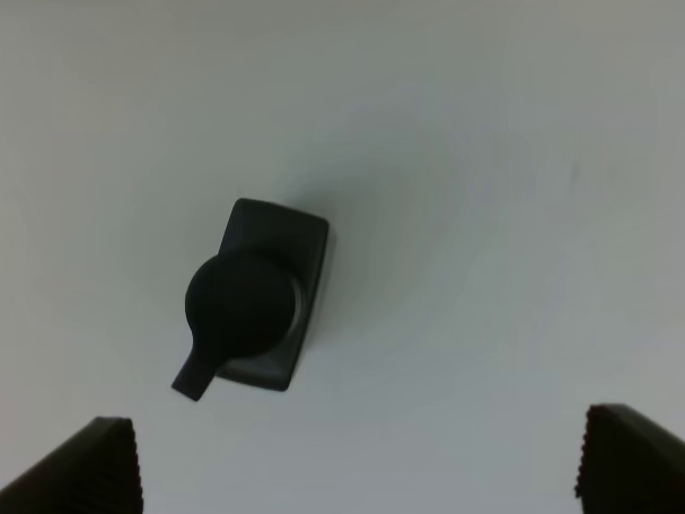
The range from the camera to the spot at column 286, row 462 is 0.32 meters.
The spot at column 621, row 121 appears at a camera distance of 0.33 meters.
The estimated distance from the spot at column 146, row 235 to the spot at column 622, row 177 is 0.23 meters.
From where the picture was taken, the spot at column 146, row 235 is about 0.33 meters away.
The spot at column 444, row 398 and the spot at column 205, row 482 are 0.12 meters apart.
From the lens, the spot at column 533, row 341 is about 0.32 meters away.
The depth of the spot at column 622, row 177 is 0.33 meters.
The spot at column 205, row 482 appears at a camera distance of 0.32 meters.
